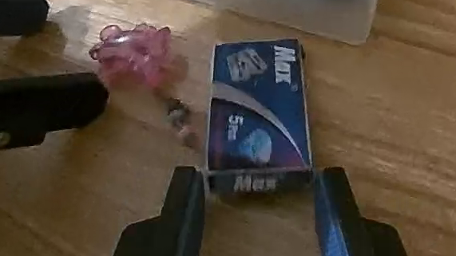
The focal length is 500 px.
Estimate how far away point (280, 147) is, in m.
0.128
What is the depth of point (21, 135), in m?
0.119
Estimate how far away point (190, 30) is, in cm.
16.7
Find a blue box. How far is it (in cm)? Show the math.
Pixel: (256, 122)
Opposite edges: (207, 120), (306, 114)
Span in the image = √((306 - 207)² + (120 - 114)²) = 99 px
True span ≈ 2.7 cm
Distance from the camera = focal length × true span / span in the image = 500 × 2.7 / 99 = 13.6 cm
